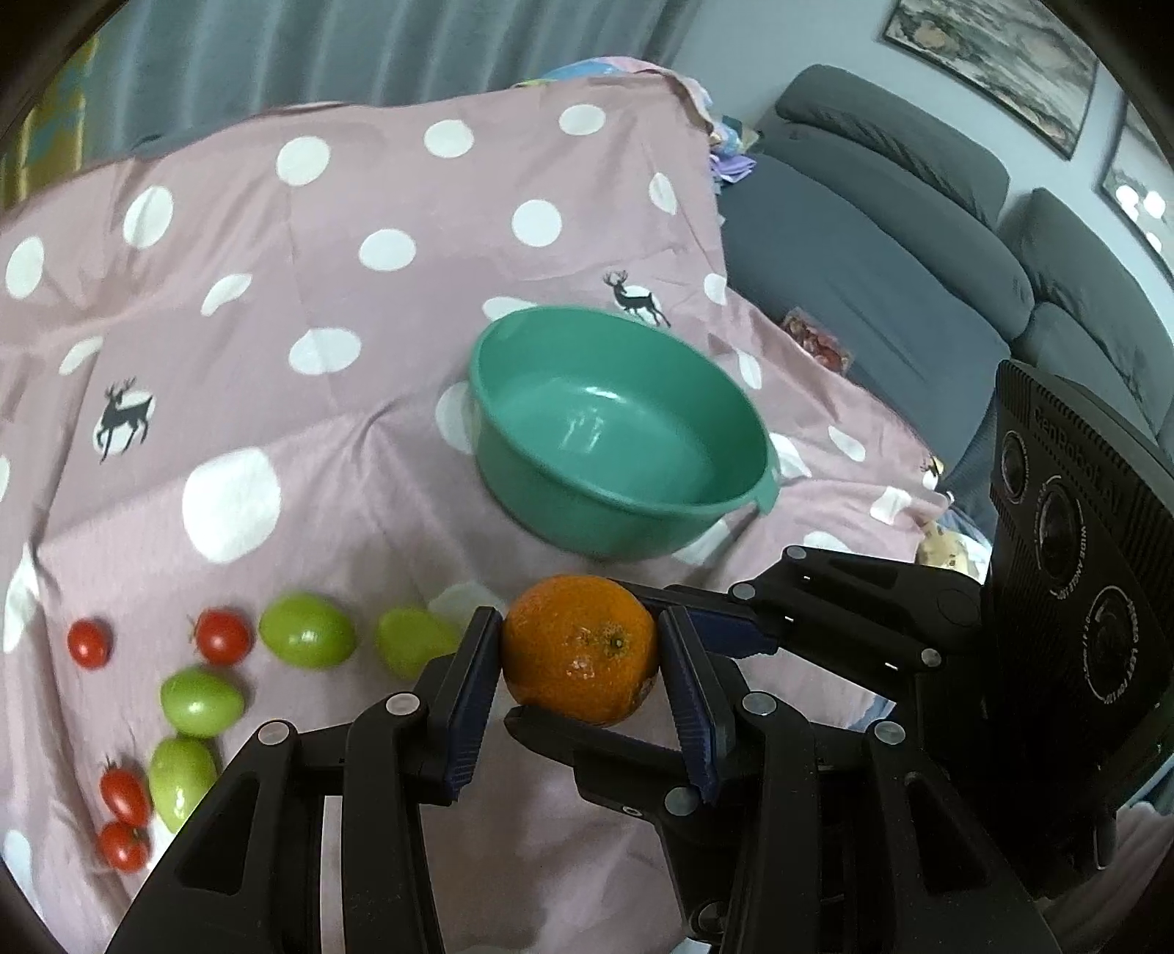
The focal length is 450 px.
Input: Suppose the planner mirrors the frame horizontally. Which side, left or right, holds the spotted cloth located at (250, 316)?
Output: right
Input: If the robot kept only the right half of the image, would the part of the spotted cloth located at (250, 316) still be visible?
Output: no
